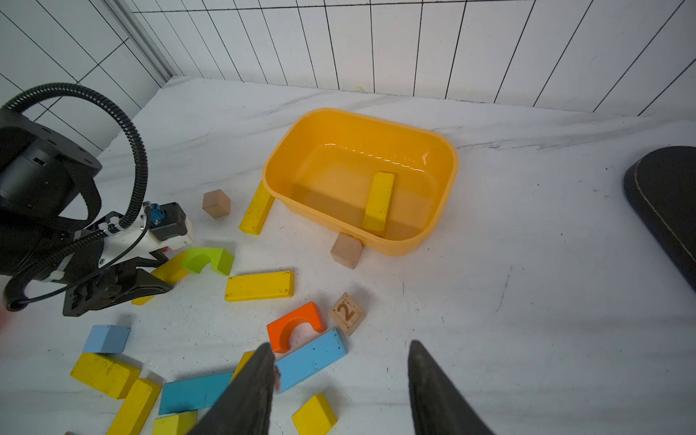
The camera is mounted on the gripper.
<question>How far ahead of the fingertips, along the gripper's axis, is the yellow bar block at (100, 372) (millimeters)?</question>
<answer>approx. 128 millimeters</answer>
<question>Relative move from jaws to the yellow cube at (315, 419) (millimeters)?</question>
<answer>left by 22 millimeters, down by 178 millimeters, forward by 65 millimeters</answer>
<question>Operator question: is the yellow bar block at (100, 372) on the right of the gripper?</question>
<answer>no</answer>
